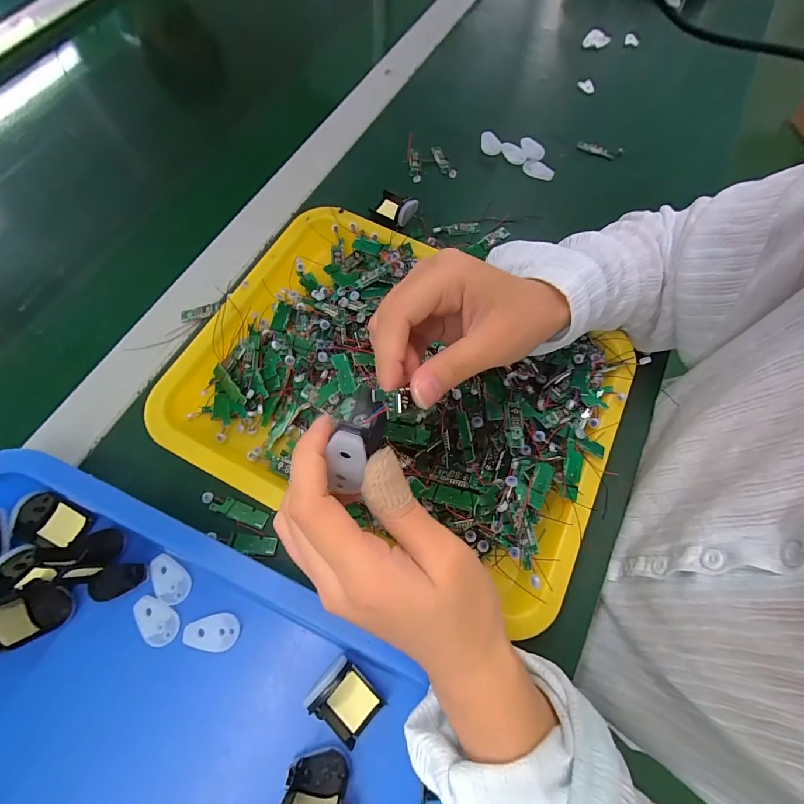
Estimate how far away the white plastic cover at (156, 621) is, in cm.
25.1
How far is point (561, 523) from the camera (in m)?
0.28
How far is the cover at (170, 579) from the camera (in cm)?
25.9
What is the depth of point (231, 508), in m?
0.28
